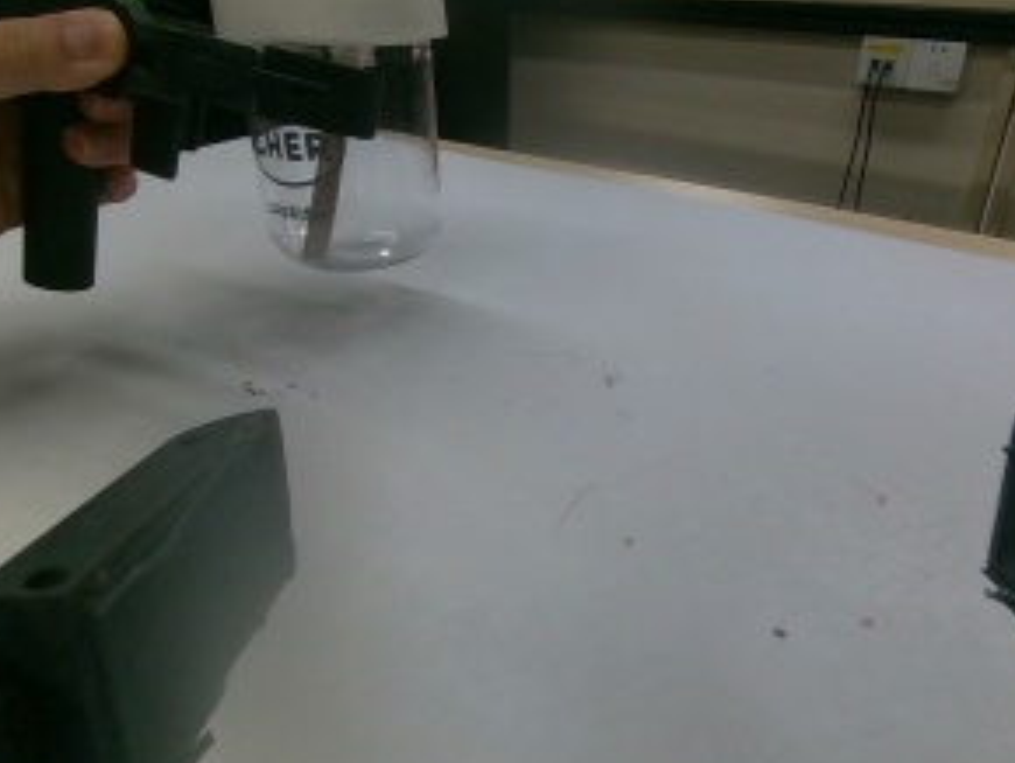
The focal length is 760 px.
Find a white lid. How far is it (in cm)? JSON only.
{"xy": [376, 8], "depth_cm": 25.5}
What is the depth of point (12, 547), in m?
0.204
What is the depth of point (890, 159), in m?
1.408
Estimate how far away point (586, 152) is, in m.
1.713
